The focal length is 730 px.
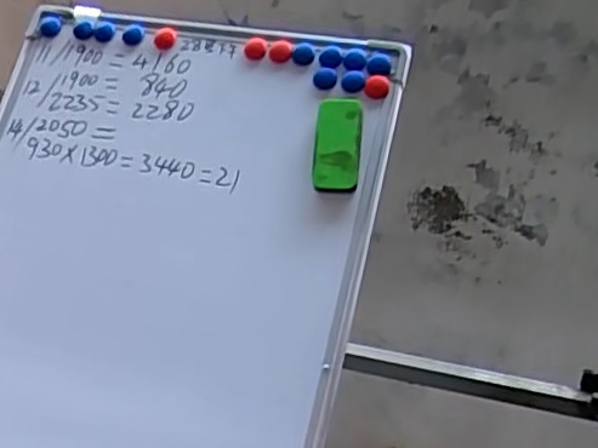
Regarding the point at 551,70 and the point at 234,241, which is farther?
the point at 551,70

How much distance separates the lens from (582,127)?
130.7 centimetres

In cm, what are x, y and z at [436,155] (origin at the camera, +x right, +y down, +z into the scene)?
(25.2, -12.6, 135.5)

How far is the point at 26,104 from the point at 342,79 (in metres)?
0.400

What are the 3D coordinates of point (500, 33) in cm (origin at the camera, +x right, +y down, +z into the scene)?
(34.7, -32.9, 127.9)

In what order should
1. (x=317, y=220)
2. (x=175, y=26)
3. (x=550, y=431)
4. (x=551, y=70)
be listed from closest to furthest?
(x=317, y=220)
(x=175, y=26)
(x=551, y=70)
(x=550, y=431)

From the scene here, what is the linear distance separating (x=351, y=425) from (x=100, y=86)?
3.494ft

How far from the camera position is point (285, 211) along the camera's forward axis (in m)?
0.819

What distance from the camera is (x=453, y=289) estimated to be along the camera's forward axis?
4.844 feet

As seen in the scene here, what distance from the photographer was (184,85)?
0.891 m

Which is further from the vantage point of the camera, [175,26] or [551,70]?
[551,70]

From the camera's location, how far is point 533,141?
133.3 centimetres

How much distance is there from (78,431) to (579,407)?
0.586m

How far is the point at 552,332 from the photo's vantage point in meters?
1.434

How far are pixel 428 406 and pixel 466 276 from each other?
0.325 m

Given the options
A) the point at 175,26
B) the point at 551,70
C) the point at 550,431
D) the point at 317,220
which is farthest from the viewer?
the point at 550,431

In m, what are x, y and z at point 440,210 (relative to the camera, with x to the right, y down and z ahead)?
(0.274, -0.027, 1.420)

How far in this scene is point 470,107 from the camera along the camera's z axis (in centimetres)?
131.2

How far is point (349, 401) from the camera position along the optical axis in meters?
1.648

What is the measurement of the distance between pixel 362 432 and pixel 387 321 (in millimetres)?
324

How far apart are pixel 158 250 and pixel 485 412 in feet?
3.150

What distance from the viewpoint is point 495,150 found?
1.345 metres

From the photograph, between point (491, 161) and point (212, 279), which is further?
point (491, 161)
